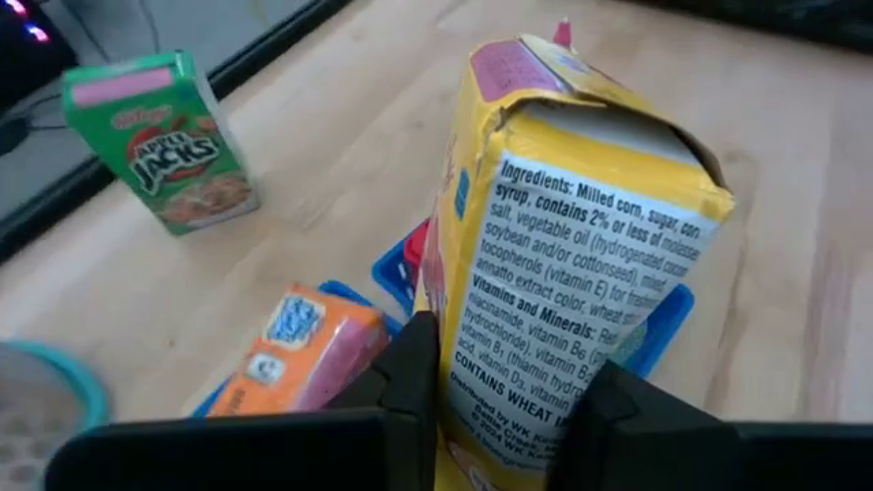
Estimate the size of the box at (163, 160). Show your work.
True size ≈ 12.7 cm
Edge pixels: (120, 64), (194, 228)
Size in pixels = √((194 − 120)² + (228 − 64)²) = 180 px
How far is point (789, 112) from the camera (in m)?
0.414
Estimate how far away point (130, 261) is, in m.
0.337
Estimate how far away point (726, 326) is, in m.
0.295
